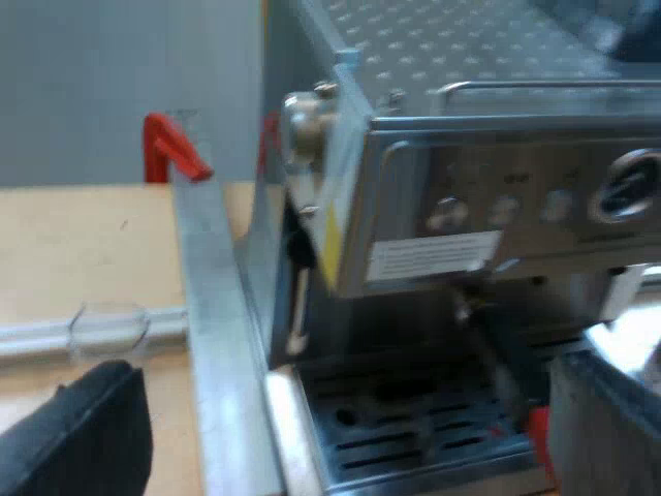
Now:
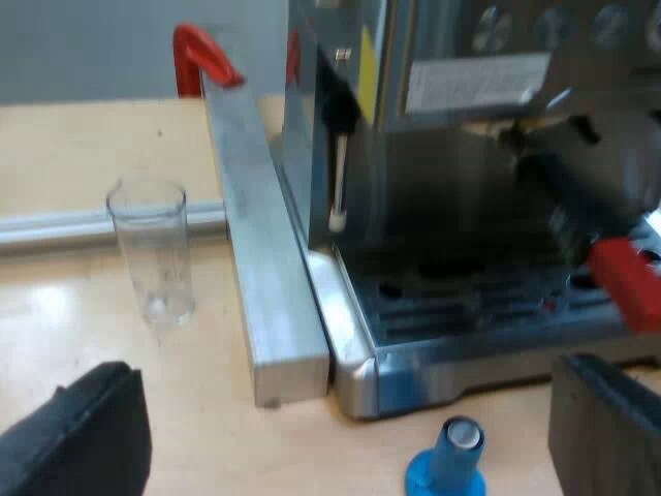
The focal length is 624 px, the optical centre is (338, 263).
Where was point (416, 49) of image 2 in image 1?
[378, 232]
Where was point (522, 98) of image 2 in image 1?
[472, 266]
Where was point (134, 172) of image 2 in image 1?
[95, 268]
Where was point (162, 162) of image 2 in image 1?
[124, 258]
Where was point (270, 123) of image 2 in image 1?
[234, 222]
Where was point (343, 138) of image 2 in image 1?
[305, 271]
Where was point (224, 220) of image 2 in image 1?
[184, 330]
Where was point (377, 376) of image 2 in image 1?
out of view
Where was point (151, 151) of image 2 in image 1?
[113, 245]
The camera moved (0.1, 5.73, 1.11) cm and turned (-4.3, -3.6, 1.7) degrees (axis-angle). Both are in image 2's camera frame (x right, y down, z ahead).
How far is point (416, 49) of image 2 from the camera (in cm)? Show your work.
Match in image 1: (378, 232)
Lens distortion: small
Without the rotation = (378, 232) rotated by (4.3, 3.6, -1.7) degrees = (416, 183)
Shift in y = 183 − 49 = 134 px
Pixels from centre = 183 − 263 = -80 px
Depth = (focal length × move down − pixels from centre × move ahead) ÷ shift = (624 × 5.73 − (-80) × 1.11) ÷ 134 = (3575.52 − (-88.8)) ÷ 134 = 3664.32 ÷ 134 = 27.3 cm
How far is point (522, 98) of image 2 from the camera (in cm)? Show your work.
Match in image 1: (472, 266)
Lens distortion: small
Without the rotation = (472, 266) rotated by (4.3, 3.6, -1.7) degrees = (513, 214)
Shift in y = 214 − 98 = 116 px
Pixels from centre = 214 − 263 = -49 px
Depth = (focal length × move down − pixels from centre × move ahead) ÷ shift = (624 × 5.73 − (-49) × 1.11) ÷ 116 = (3575.52 − (-54.39)) ÷ 116 = 3629.91 ÷ 116 = 31.3 cm
